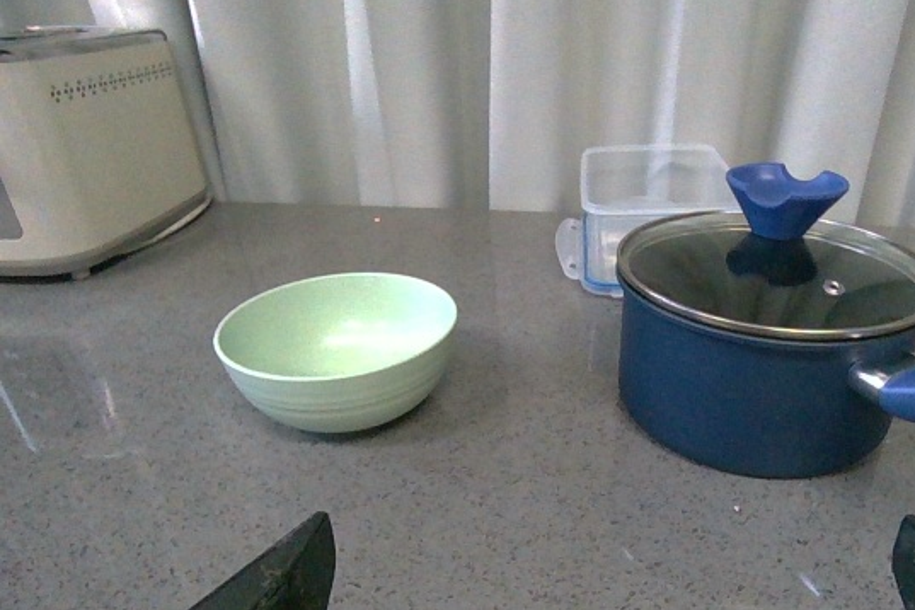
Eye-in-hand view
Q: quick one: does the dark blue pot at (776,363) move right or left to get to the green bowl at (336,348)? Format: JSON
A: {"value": "left"}
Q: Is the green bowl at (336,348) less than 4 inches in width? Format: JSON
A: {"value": false}
